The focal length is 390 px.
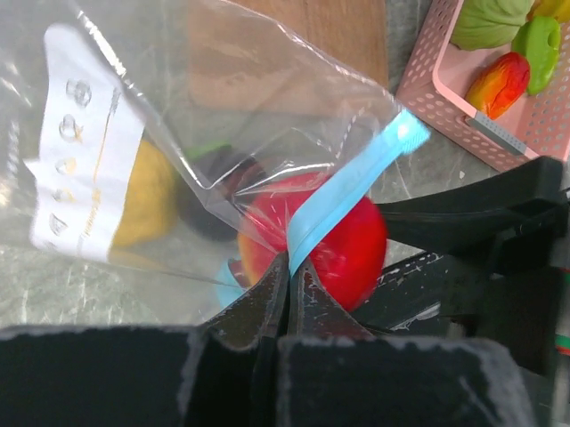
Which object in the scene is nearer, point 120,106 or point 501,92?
point 120,106

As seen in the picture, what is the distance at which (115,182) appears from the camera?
31.1cm

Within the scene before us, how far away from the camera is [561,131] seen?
449 mm

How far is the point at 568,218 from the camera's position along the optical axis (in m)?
0.144

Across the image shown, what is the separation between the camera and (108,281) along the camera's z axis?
0.352 metres

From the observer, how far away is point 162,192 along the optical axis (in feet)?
1.051

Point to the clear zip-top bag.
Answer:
(157, 133)

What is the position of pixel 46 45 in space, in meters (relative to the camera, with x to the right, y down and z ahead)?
(-0.203, -0.143, 0.341)

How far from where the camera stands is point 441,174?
470mm

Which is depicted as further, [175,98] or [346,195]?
[175,98]

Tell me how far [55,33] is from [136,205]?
0.170m

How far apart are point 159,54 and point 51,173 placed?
13.4 centimetres

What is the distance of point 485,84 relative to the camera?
0.445 metres

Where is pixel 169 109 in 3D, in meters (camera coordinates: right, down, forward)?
(-0.096, -0.087, 0.329)

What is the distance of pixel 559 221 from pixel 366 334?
124mm

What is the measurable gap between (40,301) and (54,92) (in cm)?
17.3

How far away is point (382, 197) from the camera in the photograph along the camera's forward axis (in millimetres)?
442
